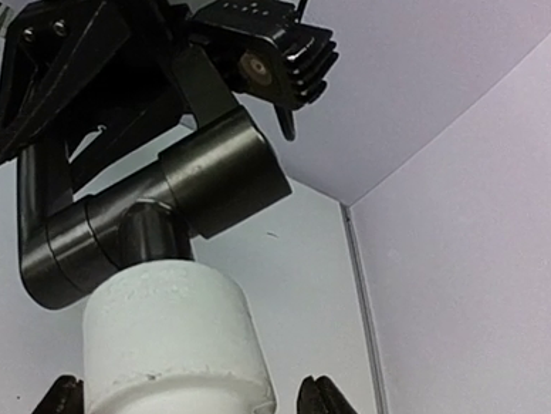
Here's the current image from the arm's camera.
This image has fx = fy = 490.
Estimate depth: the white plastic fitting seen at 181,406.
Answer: Approximately 7.6 cm.
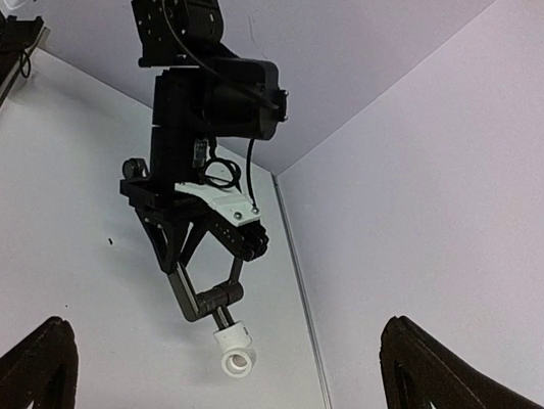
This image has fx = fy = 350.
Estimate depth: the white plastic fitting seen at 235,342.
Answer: Approximately 34.7 cm.
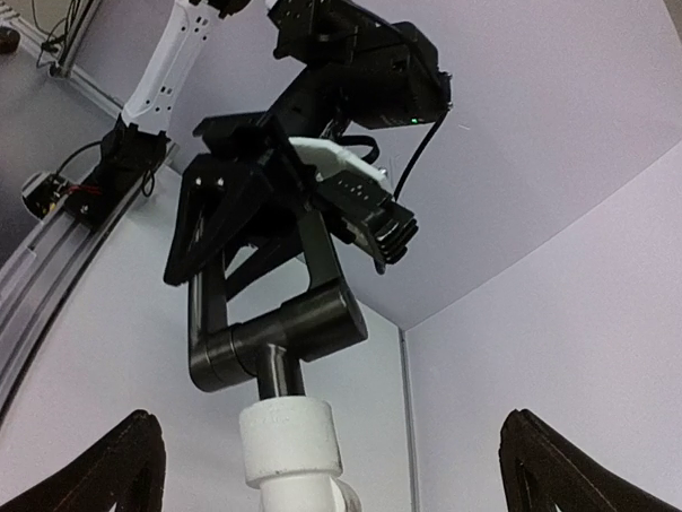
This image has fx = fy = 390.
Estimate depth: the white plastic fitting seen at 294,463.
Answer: Approximately 11.4 cm.
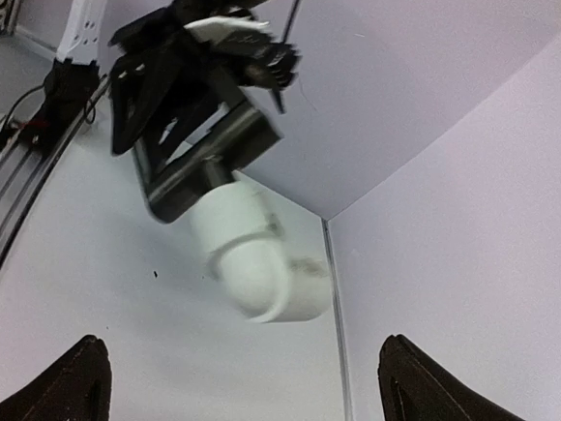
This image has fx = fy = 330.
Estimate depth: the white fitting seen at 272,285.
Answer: Approximately 12.0 cm.
